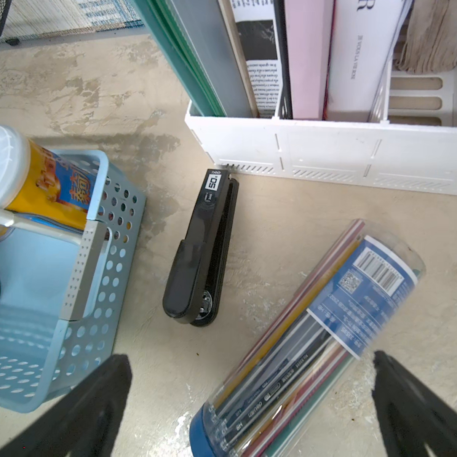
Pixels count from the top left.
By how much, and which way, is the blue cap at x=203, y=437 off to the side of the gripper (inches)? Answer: It comes to 1.4 in to the left.
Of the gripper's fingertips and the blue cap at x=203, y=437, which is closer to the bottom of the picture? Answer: The blue cap at x=203, y=437 is closer to the bottom edge than the gripper's fingertips.
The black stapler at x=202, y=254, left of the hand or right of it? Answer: Going by the photo, left.
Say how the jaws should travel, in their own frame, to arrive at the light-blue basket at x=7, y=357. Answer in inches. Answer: It's 10.7 in to the left, 6.4 in down and 5.1 in forward in the gripper's frame.
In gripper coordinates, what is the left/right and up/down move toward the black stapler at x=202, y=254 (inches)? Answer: The in-plane displacement from the gripper axis to the black stapler at x=202, y=254 amounts to 1.8 in to the left and 1.4 in down.
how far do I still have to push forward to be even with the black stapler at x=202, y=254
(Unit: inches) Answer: 5.3 in or so.
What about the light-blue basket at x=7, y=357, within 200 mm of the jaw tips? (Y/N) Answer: N
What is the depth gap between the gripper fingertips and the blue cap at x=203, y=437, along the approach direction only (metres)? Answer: About 0.038 m along the axis.
